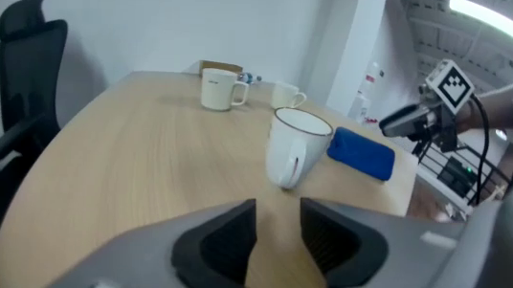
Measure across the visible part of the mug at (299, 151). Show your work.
Physical size ≈ 6.5 cm
Edge pixels: (268, 141), (319, 158)
Size in the image = √((319 - 268)² + (158 - 141)²) = 54 px
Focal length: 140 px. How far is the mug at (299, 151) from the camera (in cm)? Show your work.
Depth = focal length × physical size / size in the image = 140 × 6.5 / 54 = 16.9 cm
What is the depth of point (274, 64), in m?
1.01
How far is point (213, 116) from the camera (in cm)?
34.3
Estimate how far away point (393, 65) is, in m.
2.25
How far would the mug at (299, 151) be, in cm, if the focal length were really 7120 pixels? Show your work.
Depth = focal length × physical size / size in the image = 7120 × 6.5 / 54 = 857.0 cm
